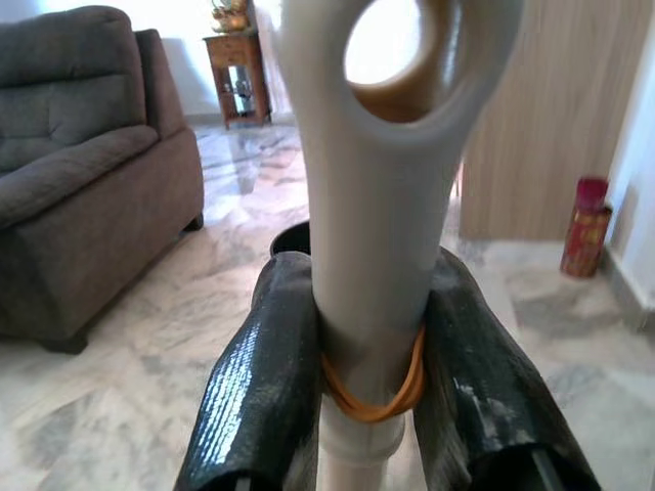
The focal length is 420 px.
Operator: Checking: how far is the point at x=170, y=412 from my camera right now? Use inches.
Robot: 43.0
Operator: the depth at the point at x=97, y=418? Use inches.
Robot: 43.4
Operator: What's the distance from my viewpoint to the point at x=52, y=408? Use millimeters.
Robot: 1144
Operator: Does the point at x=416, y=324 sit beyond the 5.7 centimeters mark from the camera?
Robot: yes
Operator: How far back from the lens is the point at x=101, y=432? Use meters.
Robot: 1.066
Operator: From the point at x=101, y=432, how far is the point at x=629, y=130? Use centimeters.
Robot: 170.0
